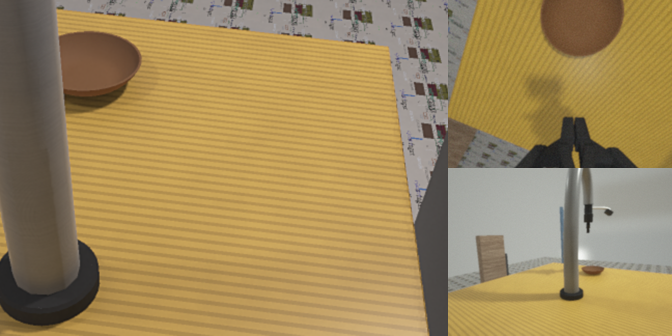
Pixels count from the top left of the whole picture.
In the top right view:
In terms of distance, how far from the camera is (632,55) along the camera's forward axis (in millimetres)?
358

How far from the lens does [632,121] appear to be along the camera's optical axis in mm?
460

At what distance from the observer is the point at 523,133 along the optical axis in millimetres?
521

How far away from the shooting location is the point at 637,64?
1.209ft

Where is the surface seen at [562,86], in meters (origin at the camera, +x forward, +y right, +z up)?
(0.414, 0.006, -0.007)

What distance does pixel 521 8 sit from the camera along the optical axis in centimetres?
32.2

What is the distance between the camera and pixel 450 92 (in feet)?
5.079

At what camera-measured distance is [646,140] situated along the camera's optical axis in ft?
1.637

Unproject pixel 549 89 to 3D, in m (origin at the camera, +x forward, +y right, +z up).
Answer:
(0.421, -0.025, -0.013)

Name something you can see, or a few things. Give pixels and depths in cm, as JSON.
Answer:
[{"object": "bowl", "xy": [581, 12], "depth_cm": 31.5}]

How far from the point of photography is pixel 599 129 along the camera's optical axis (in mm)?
487
